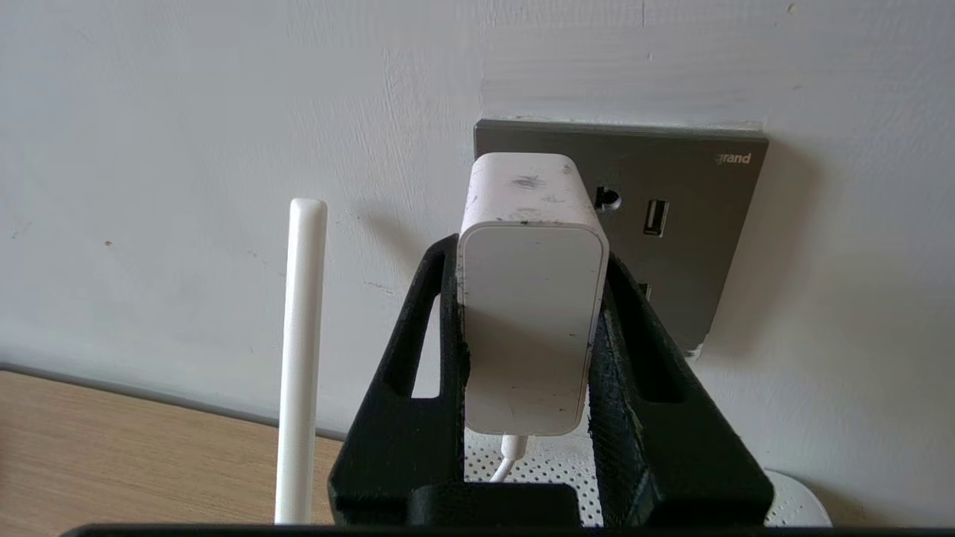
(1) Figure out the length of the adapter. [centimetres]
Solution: 7.1 cm
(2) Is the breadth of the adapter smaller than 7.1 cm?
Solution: yes
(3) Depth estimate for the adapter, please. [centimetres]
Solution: 10.0 cm
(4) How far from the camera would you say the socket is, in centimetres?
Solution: 14.7 cm
